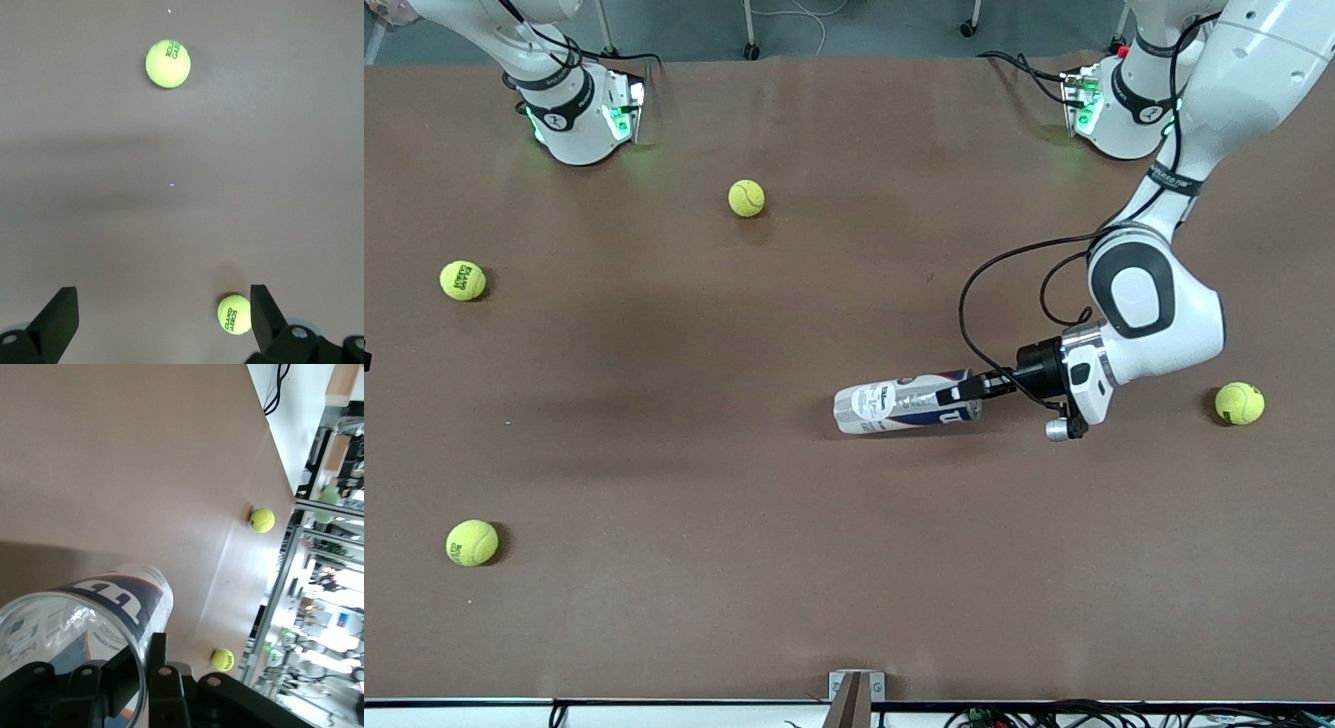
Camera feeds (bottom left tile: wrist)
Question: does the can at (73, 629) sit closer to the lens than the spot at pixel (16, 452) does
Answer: Yes

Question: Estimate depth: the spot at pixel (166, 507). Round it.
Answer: 0.45 m

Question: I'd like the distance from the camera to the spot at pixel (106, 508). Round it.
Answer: 0.34 m

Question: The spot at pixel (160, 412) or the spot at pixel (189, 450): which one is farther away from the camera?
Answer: The spot at pixel (189, 450)

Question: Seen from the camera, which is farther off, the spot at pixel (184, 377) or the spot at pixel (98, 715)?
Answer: The spot at pixel (184, 377)

